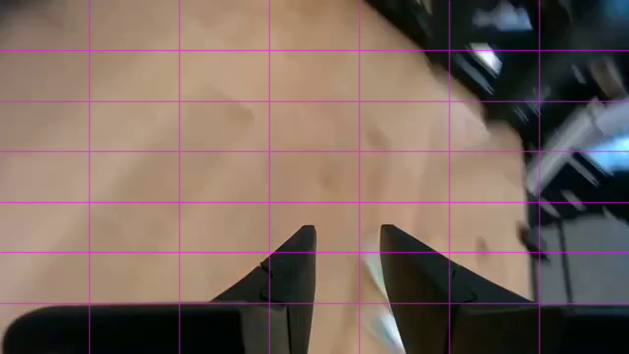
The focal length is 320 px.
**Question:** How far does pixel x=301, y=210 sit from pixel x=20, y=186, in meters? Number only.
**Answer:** 0.178

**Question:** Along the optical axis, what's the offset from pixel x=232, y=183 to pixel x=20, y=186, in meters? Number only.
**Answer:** -0.064

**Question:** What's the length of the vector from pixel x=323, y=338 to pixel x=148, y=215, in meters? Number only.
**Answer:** 0.149

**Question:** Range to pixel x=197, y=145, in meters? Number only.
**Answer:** 0.240

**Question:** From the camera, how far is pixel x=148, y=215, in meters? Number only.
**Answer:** 0.205

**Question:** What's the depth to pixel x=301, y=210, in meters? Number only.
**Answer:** 0.263

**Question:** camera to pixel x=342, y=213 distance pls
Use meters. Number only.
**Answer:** 0.283

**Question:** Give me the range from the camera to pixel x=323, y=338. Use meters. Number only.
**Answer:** 0.231

